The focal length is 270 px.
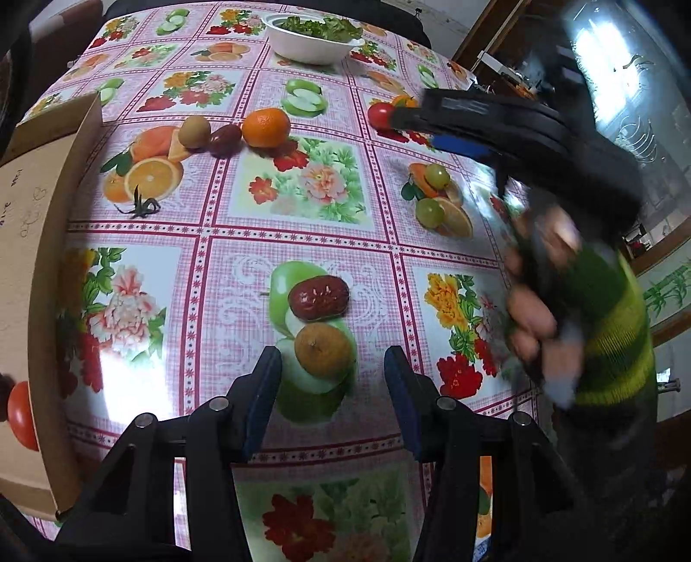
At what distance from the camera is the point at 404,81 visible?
34.8 centimetres

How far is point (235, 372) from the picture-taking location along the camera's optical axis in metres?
0.117

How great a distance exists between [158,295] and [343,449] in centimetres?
12.3

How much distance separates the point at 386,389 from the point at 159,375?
117 mm

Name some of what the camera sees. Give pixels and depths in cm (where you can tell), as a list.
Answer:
- dark date (225, 139): 15.8 cm
- cardboard box (52, 260)
- kiwi (194, 131): 14.9 cm
- loose tomato stem (140, 206): 13.2 cm
- red date (318, 297): 12.9 cm
- dull brownish-orange fruit (322, 350): 11.3 cm

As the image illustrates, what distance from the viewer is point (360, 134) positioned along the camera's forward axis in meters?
0.228

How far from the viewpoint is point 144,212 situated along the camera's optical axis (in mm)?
131

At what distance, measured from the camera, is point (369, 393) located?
0.432 feet

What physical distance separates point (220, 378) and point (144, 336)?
0.045 m

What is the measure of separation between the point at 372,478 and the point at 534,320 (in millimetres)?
117

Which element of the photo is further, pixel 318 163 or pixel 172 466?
pixel 318 163

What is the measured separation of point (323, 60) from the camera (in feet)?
0.858

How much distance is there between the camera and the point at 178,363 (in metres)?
0.108

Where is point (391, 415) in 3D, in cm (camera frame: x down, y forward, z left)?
(7.1, 12.9, -3.2)

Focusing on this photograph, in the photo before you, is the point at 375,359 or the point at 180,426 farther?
the point at 375,359

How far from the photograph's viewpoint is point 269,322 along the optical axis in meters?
0.133

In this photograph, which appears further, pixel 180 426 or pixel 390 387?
pixel 390 387

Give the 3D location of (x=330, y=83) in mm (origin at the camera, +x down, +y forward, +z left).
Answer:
(-244, 258, 3)
